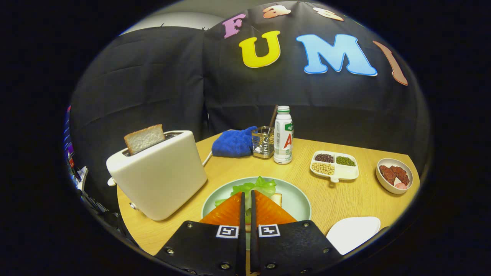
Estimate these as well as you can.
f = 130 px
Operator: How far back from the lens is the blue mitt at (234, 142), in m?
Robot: 0.467 m
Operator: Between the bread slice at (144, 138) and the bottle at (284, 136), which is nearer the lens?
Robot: the bread slice
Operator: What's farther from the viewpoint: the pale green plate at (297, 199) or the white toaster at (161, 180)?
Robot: the pale green plate
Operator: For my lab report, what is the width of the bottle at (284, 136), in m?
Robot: 0.059 m
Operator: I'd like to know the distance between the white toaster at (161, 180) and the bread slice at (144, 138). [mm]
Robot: 110 mm
